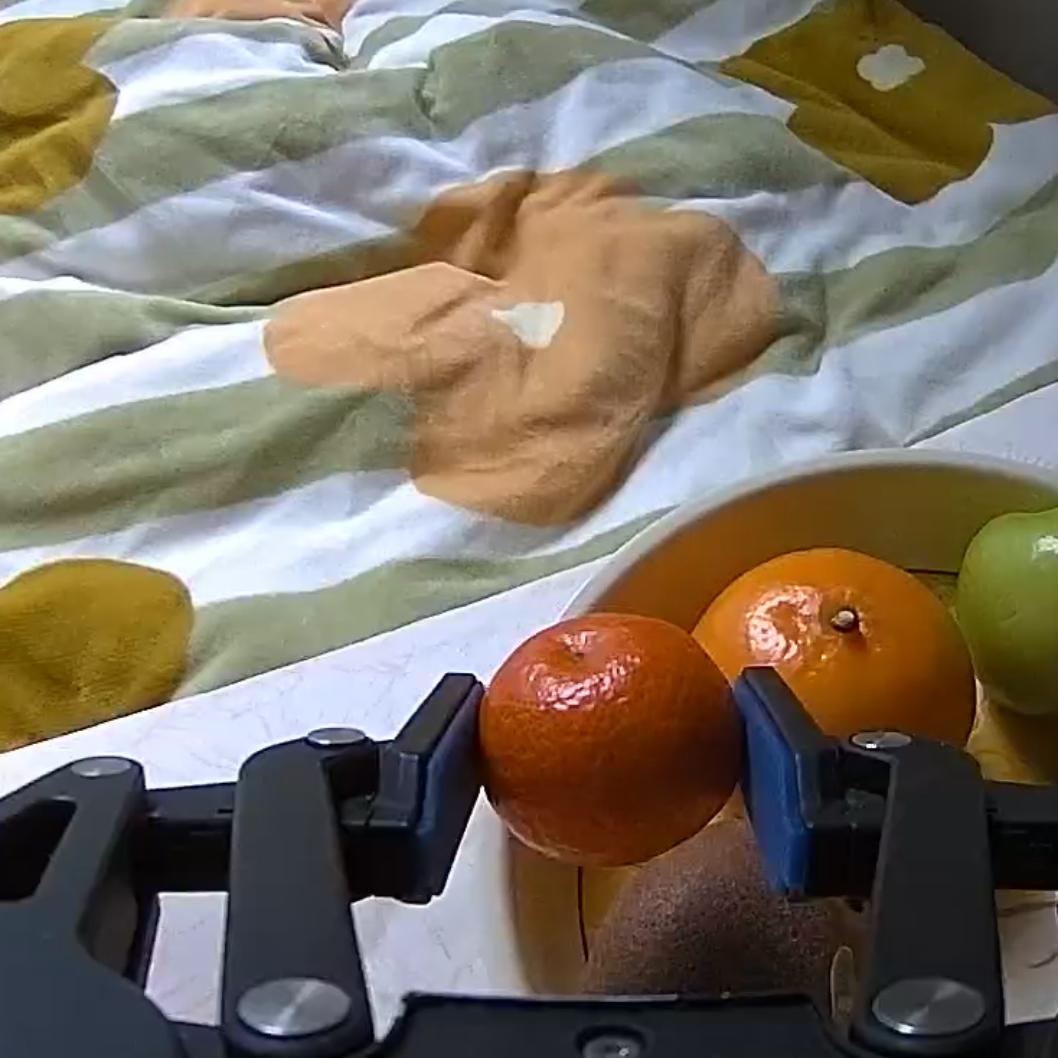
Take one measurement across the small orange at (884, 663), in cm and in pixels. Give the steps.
Actual span: about 5.7 cm
Edge pixels: (740, 577), (974, 717)
Span in pixels = sqrt((974 - 740)^2 + (717 - 577)^2) = 273 px
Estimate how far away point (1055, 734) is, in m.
0.239
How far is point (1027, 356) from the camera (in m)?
0.570
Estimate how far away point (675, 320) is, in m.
0.600
